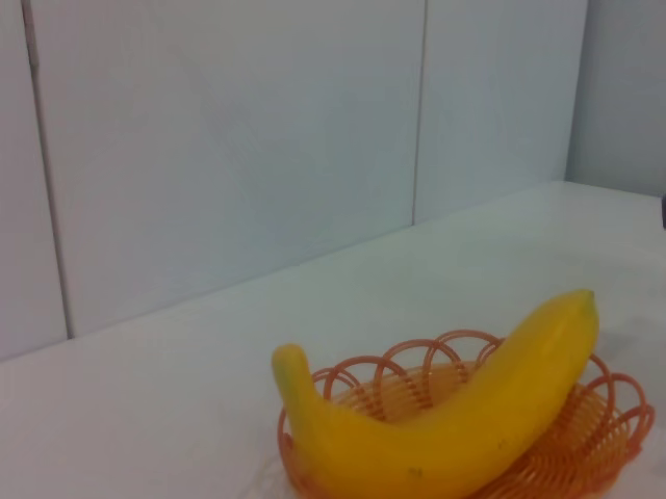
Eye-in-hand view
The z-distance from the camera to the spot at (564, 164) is 929mm.
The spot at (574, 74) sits 884mm from the camera.
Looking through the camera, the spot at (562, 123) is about 892mm away.
